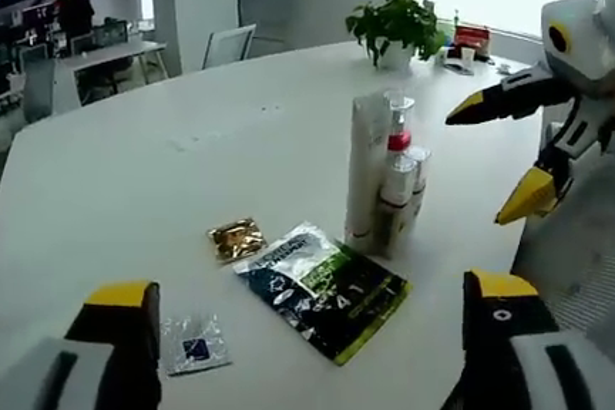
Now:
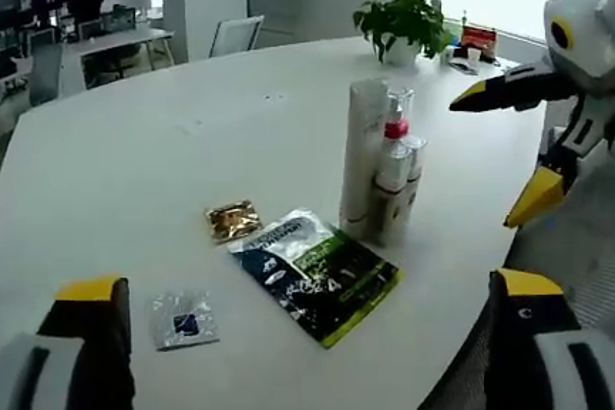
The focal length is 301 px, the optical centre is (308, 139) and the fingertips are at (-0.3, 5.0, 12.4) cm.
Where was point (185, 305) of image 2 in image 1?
[193, 329]
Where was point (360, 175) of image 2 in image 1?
[366, 190]
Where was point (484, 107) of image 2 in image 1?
[482, 118]
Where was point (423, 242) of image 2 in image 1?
[429, 250]
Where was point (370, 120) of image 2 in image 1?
[374, 134]
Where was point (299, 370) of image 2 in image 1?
[312, 389]
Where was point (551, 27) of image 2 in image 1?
[549, 31]
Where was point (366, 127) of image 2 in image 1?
[370, 142]
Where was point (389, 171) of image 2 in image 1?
[394, 184]
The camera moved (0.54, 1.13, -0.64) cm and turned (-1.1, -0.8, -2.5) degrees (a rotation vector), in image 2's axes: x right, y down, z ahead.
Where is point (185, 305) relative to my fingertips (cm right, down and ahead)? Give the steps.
Same point in image 1: (193, 329)
Lens distortion: too large to triangulate
Estimated depth ≈ 24.2 cm
Right of the camera ≈ -11.9 cm
Down from the camera ≈ 16.1 cm
From the fingertips = (right, down, depth) - fingertips = (-11.9, 16.1, 24.2) - (-0.3, 5.0, 12.4) = (-11.6, 11.1, 11.8) cm
Is that point where the fingertips would close? no
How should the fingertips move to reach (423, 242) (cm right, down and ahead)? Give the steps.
Same point in image 1: (429, 250)
Lens distortion: too large to triangulate
Estimated depth ≈ 32.6 cm
Right of the camera ≈ 13.7 cm
Down from the camera ≈ 12.3 cm
From the fingertips = (right, down, depth) - fingertips = (13.7, 12.3, 32.6) - (-0.3, 5.0, 12.4) = (14.0, 7.3, 20.2) cm
Is that point where the fingertips would close? no
